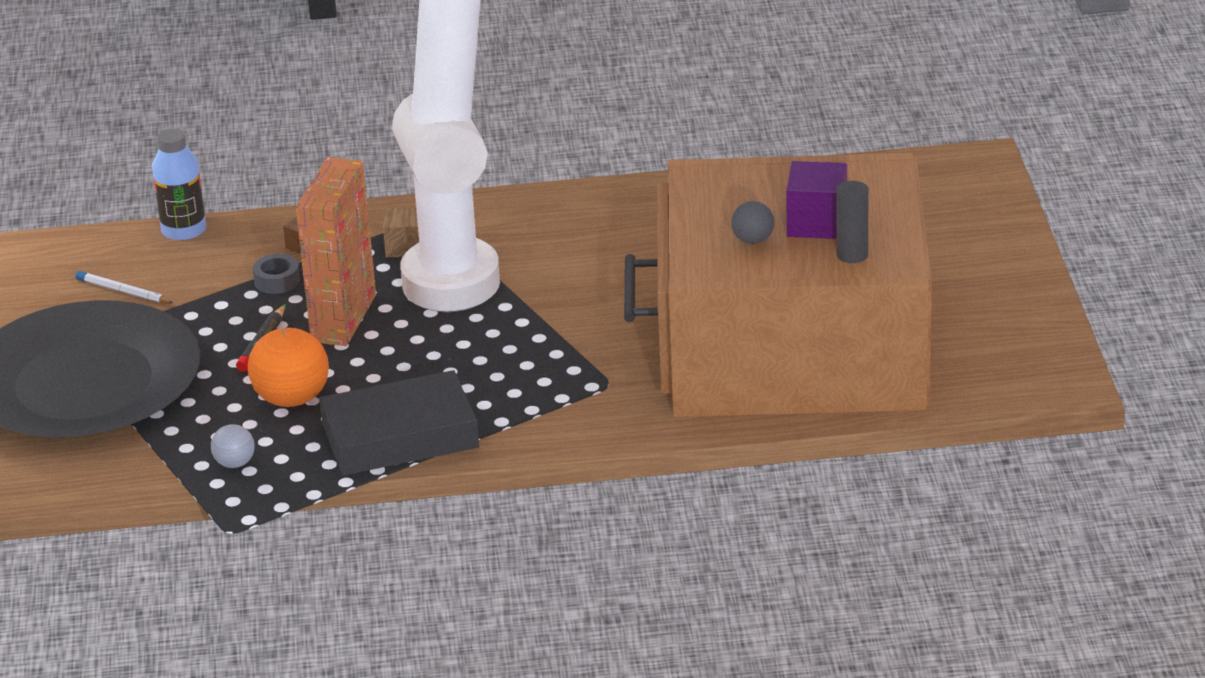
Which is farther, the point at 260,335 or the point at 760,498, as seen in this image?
the point at 760,498

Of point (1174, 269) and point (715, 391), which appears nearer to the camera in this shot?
point (715, 391)

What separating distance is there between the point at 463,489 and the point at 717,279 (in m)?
0.324

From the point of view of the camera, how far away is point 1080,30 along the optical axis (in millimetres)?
5345

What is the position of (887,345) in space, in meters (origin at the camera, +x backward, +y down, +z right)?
(-3.226, 0.006, 0.281)

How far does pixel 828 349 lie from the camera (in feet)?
10.595

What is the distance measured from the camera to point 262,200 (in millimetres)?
5023

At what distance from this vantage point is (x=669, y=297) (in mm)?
3196

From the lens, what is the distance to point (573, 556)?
4.270 meters

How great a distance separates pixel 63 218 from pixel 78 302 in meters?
1.582

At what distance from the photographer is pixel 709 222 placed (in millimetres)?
3290

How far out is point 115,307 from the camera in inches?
135.66

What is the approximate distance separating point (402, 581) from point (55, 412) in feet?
3.279

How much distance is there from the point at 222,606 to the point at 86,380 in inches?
35.70

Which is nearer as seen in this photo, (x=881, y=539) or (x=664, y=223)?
(x=664, y=223)

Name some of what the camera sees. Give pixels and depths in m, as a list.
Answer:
- marker (262, 331): 3.404 m
- box (398, 422): 3.226 m

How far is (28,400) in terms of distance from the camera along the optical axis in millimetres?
3337

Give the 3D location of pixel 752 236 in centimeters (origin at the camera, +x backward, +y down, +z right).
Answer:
(-323.1, -10.1, 14.8)
